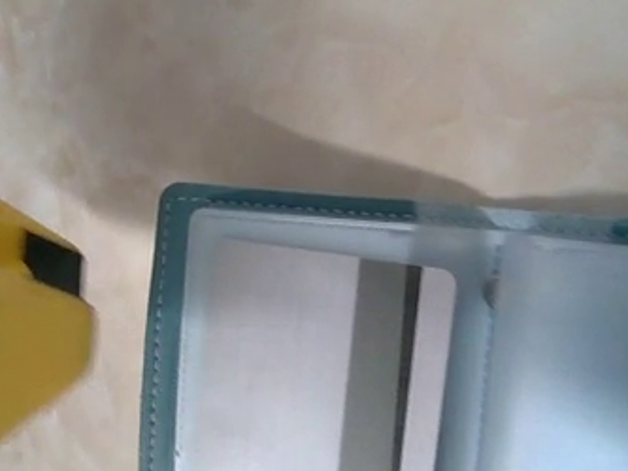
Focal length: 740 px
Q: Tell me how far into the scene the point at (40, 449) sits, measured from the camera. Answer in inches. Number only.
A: 10.2
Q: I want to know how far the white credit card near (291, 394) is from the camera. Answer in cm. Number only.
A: 15.1
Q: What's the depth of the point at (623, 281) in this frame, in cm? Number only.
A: 11.5
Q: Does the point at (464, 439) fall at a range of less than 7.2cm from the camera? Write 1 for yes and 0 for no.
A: 0
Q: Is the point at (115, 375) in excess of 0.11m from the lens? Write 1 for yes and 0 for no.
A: 1
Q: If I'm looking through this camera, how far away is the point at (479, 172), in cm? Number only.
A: 14.5
